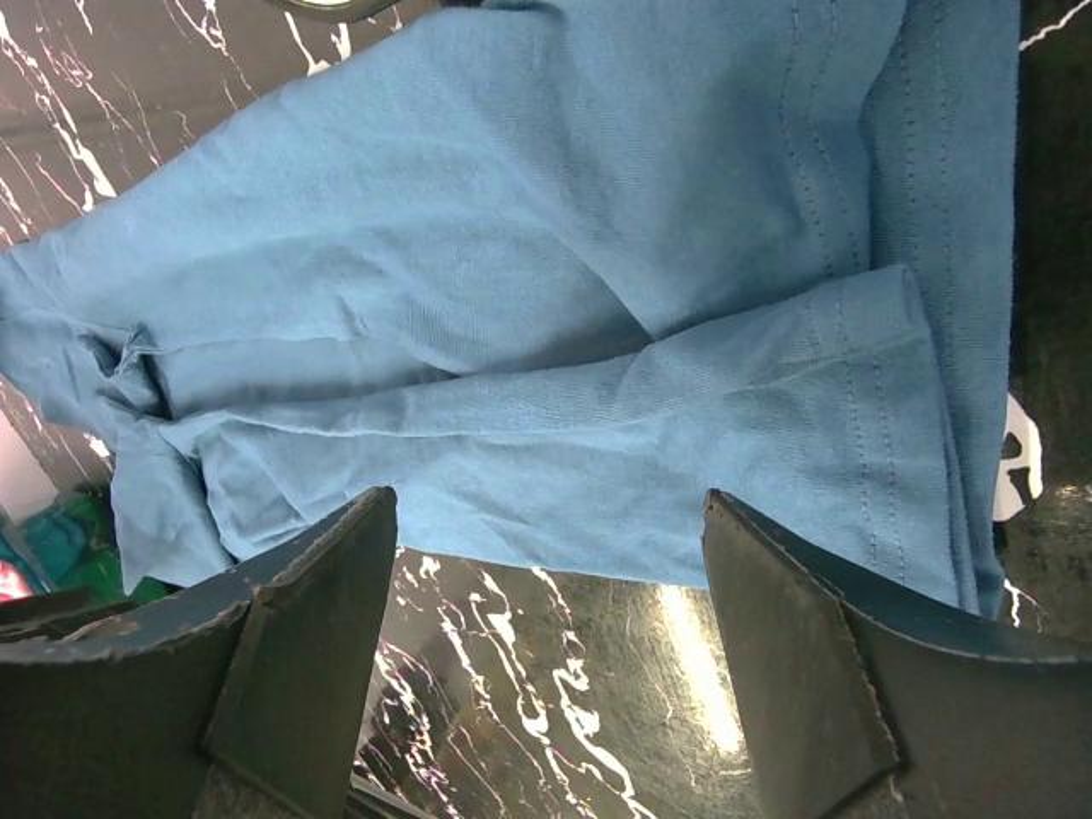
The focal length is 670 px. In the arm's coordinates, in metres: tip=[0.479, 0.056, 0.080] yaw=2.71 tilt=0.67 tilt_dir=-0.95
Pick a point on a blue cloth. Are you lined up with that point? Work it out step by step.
Blue cloth: pixel (555, 268)
Where the gripper would land, going straight down: (622, 431)
Error right in the image ~ -0.033 m
Error up in the image ~ 0.032 m
Image right, in the arm's axes = (cos(yaw), sin(yaw)) = (cos(2.71), sin(2.71)) = (-0.908, 0.418)
Image up, in the arm's axes = (-sin(yaw), cos(yaw)) = (-0.418, -0.908)
Move = error right * image right + error up * image up = -0.033 * (-0.908, 0.418) + 0.032 * (-0.418, -0.908) = (0.017, -0.043) m
Target = tip + move = (0.479, 0.056) + (0.017, -0.043) = (0.496, 0.013) m
Length of the move = sqrt(0.017**2 + (-0.043)**2) = 0.046 m
Lined up (within 0.02 m)? 0.046 >= 0.02, so no
